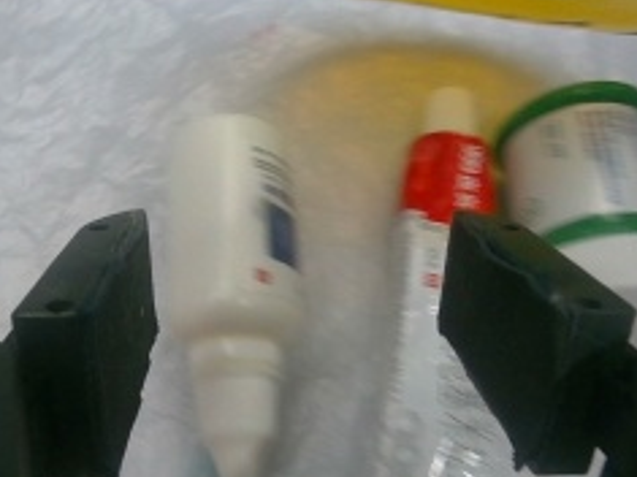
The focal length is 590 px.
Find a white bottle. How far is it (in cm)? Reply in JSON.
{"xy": [234, 288], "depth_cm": 13.0}
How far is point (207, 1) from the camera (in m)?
0.194
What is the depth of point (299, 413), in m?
0.143
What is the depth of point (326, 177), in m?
0.170
